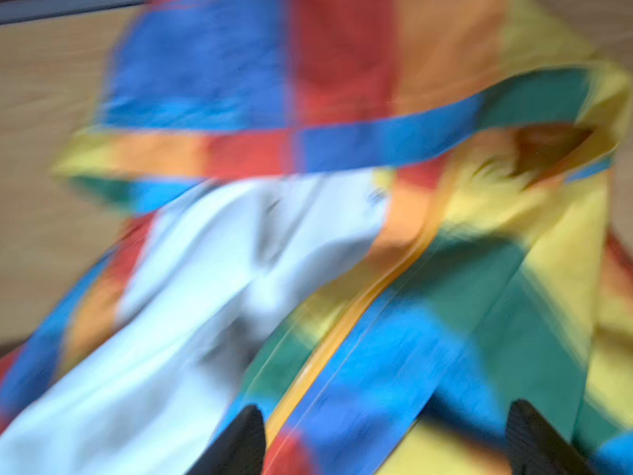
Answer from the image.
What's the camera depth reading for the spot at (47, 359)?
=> approx. 0.311m
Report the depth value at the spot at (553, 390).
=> approx. 0.171m
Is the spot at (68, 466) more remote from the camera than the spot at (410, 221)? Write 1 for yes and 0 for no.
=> 1
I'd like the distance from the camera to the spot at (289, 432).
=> approx. 0.203m
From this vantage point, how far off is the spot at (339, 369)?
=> approx. 0.194m
